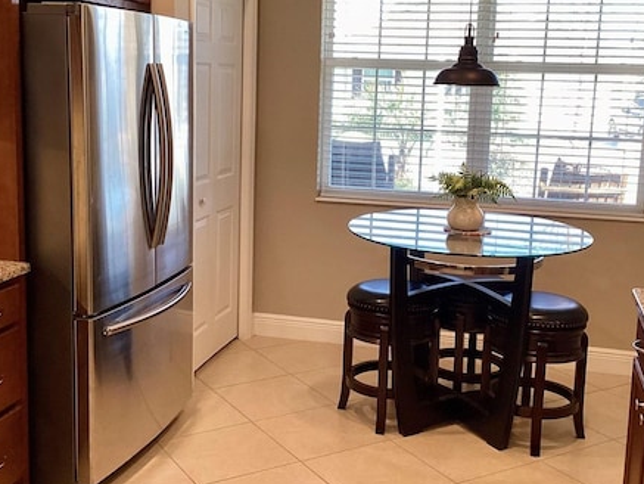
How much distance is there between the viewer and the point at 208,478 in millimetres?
3075

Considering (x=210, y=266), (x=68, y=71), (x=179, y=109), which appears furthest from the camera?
(x=210, y=266)

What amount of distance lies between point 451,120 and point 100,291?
2312 millimetres

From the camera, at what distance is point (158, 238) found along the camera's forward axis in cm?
297

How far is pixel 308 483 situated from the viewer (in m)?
3.07

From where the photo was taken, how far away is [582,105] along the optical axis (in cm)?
412

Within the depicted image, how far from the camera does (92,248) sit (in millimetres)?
2647

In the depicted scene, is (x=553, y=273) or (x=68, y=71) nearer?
(x=68, y=71)

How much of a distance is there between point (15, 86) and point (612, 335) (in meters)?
3.24

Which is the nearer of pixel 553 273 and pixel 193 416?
pixel 193 416

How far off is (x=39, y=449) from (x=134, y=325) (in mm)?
537

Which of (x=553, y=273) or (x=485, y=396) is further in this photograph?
(x=553, y=273)

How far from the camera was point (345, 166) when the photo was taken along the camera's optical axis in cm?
451

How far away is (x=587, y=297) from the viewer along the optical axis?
4270mm

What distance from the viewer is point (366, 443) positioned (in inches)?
134

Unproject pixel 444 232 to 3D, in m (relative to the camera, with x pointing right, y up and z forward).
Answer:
(0.53, 0.04, 3.44)

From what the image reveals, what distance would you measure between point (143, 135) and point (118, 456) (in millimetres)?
1178

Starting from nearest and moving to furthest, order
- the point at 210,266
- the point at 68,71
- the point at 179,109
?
the point at 68,71
the point at 179,109
the point at 210,266

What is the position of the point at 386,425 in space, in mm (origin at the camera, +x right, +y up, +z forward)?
(291, -819, 3576)

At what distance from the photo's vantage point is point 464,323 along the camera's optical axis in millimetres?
3480

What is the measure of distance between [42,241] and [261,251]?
82.3 inches

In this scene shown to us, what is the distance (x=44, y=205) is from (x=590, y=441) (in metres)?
2.45

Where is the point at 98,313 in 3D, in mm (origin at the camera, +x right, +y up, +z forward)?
(-762, -242, 2719)
